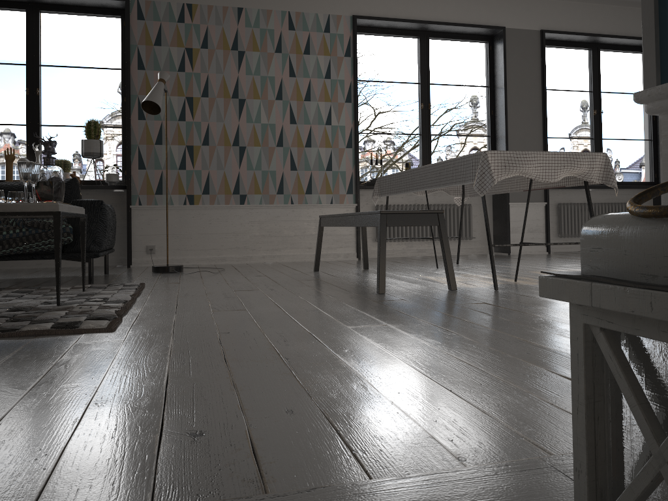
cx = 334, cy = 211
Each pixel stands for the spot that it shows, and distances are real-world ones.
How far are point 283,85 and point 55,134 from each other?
32.3 metres

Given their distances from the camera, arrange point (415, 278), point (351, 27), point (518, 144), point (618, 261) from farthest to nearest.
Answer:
point (518, 144), point (351, 27), point (415, 278), point (618, 261)

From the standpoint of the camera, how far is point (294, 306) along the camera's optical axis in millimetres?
2728

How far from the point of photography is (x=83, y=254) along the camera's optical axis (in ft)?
11.1

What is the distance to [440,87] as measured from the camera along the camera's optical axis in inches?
1582

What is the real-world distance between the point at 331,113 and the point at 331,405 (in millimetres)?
5124

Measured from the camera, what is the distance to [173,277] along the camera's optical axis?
4.37 metres

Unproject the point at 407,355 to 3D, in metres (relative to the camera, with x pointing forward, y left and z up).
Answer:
(1.68, -0.21, -0.42)

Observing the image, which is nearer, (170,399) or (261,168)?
(170,399)

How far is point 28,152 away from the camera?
5.57m

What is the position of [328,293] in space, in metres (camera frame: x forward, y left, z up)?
(3.22, 0.03, -0.46)

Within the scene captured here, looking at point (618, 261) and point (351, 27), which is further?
point (351, 27)

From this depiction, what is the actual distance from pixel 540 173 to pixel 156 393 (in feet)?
8.63

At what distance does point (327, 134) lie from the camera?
612 centimetres

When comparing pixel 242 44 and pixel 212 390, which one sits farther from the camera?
pixel 242 44

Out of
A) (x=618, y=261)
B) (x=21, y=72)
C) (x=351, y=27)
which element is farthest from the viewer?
(x=21, y=72)

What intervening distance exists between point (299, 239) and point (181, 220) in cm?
120

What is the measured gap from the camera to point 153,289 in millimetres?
3530

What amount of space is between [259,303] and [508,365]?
1584 millimetres

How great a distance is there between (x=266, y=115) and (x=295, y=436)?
16.9ft

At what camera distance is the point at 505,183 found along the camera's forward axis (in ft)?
14.9

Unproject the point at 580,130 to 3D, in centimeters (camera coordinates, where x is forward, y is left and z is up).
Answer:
(4289, -1835, 601)

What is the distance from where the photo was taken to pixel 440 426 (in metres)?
1.09
